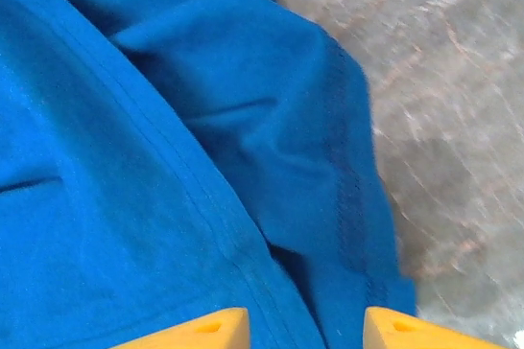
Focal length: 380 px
<question>What side-to-side motion aligns the claw with the fabric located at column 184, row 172?</question>
<answer>4.6 cm to the left</answer>
<question>From the camera, how far is the fabric?</question>
<answer>14.2 cm</answer>
